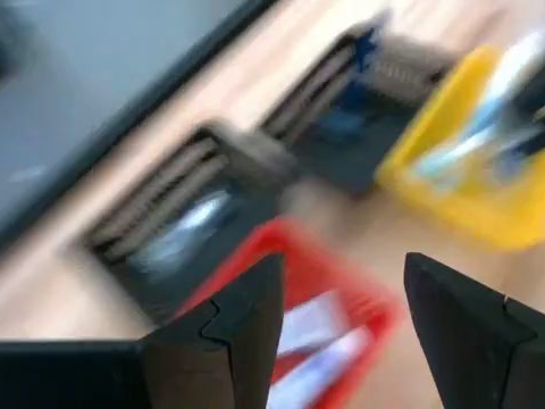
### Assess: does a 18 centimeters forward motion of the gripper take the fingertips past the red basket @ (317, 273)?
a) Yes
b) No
a

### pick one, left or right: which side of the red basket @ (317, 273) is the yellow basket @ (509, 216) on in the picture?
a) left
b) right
b

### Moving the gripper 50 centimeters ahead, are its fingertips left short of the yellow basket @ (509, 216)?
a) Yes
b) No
b

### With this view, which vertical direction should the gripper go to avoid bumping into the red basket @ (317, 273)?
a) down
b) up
b

